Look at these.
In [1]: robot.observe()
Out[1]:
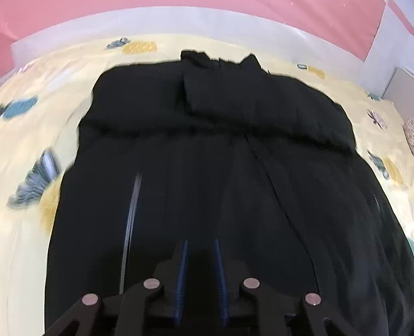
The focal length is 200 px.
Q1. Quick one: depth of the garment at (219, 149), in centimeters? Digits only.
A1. 24.2

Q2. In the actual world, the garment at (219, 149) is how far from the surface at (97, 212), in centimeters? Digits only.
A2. 15.2

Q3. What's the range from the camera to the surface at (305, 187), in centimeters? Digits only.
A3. 21.0

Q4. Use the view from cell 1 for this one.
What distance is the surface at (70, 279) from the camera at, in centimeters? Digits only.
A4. 11.5

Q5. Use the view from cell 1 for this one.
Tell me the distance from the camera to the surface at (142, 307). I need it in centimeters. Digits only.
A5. 5.5

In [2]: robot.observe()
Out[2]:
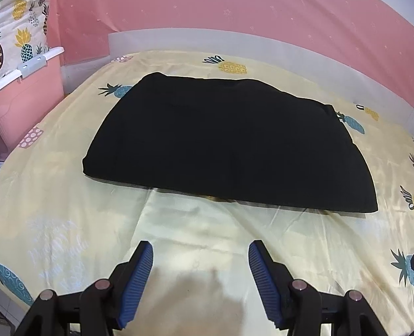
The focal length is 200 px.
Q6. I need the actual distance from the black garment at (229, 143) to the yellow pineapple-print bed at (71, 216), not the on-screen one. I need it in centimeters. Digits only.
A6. 25.3

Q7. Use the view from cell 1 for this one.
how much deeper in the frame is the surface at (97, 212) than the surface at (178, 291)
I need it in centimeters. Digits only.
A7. 8.8

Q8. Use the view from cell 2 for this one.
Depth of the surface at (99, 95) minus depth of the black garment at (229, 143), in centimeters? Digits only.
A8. 22.0

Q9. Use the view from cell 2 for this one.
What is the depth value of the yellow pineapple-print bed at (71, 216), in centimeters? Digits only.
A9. 23.7

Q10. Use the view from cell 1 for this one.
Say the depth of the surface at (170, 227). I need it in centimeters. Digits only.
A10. 16.4

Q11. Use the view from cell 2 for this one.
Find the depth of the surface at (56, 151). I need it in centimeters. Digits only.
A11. 32.8

